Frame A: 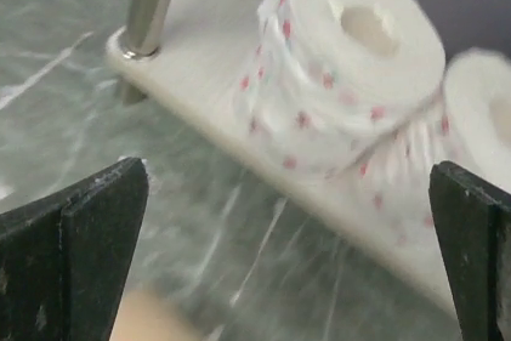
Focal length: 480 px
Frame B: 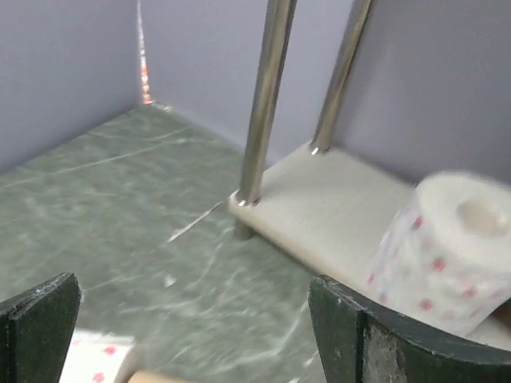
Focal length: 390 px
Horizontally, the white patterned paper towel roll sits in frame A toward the right.
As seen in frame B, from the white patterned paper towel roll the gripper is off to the left.
